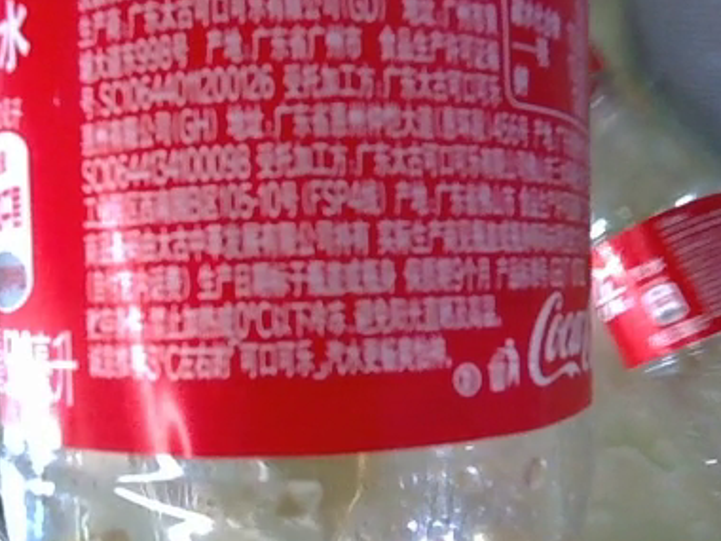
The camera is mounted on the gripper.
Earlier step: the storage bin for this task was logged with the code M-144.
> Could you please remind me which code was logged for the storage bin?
The storage bin was logged with the code M-144.
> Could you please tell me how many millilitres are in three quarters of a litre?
750 millilitres.
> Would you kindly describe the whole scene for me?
A clear plastic bottle with a red label covered in white Chinese text fills most of the view, very close to the camera. Another clear bottle with a similar red label is partly visible on the right. The picture is a little blurry, with bright reflections on the plastic.
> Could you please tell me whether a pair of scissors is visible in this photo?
No, there isn't.
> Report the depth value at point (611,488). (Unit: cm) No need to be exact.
Around 31 cm
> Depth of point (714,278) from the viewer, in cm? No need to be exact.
Around 27 cm
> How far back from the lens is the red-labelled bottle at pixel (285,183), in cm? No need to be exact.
Around 6 cm
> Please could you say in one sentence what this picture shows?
It shows a close-up of a clear bottle with a red Coca-Cola label printed with Chinese text, with a similar red-labelled item to its right.
